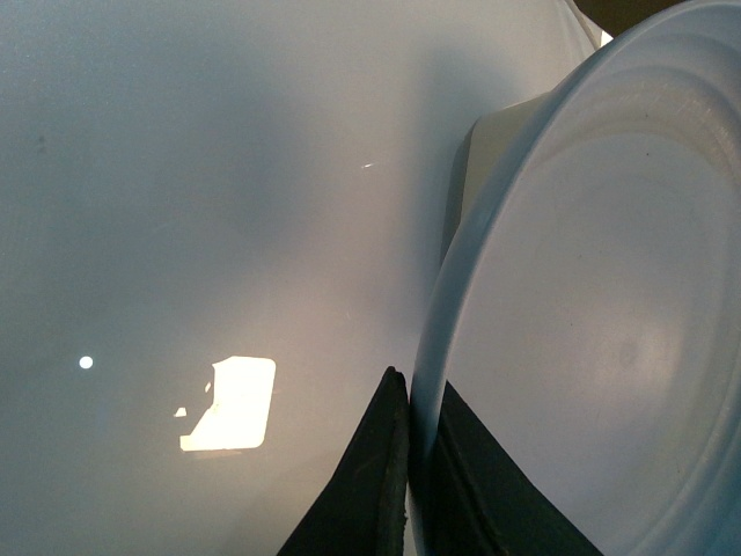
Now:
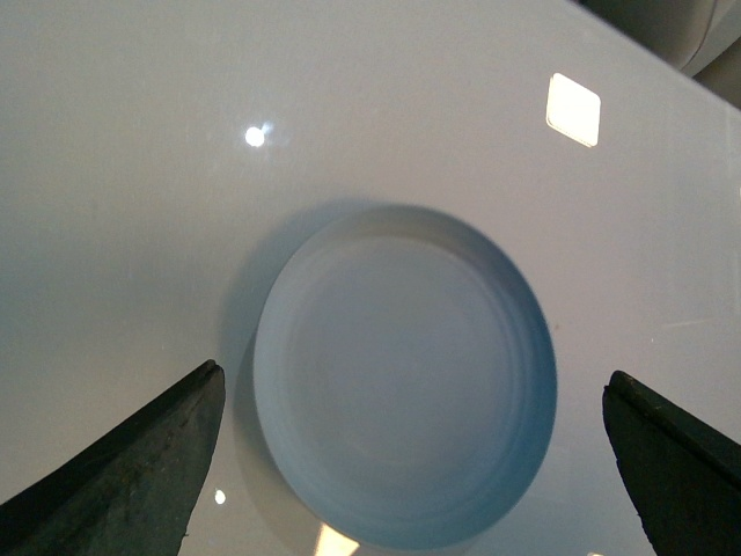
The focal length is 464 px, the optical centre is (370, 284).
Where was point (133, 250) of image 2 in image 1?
out of view
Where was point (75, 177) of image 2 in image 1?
out of view
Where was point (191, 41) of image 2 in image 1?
out of view
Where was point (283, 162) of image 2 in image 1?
out of view
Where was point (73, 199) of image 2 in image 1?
out of view
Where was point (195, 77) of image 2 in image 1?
out of view
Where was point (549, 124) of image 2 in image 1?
out of view
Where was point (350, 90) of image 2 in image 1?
out of view
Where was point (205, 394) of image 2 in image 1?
on the gripper
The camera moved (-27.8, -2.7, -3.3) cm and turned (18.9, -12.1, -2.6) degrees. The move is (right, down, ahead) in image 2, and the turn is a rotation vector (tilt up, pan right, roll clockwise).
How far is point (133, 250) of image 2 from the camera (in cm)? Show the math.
Same point in image 1: out of view, so can't triangulate
Depth ≈ 25.2 cm
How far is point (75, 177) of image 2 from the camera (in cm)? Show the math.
Same point in image 1: out of view, so can't triangulate
Depth ≈ 25.0 cm
